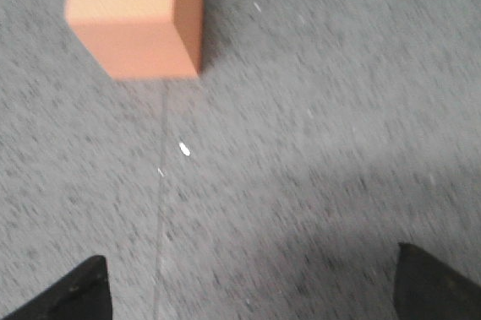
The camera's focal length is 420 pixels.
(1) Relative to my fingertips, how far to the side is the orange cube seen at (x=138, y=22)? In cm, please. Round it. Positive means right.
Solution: -6
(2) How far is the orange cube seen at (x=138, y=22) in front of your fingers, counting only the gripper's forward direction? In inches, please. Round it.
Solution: 6
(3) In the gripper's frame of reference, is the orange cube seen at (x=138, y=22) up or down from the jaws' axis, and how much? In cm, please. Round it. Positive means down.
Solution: -6
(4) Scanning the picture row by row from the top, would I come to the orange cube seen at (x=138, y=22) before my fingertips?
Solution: yes
